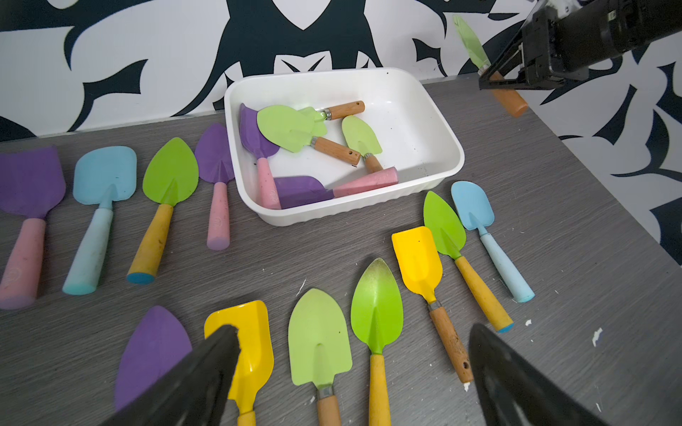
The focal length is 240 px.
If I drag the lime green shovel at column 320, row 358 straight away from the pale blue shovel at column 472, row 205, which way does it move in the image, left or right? Left.
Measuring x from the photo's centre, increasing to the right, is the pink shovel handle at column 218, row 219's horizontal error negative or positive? Negative.
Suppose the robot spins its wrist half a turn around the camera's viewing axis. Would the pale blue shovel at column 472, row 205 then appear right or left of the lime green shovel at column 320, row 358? Left.
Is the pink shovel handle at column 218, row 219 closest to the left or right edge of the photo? Left.
